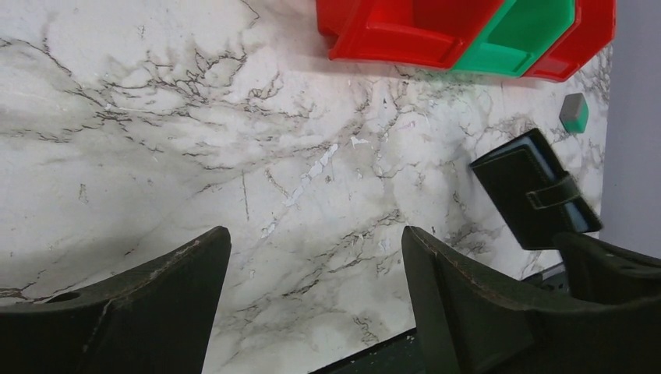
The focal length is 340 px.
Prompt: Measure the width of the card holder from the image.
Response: 0.072 m

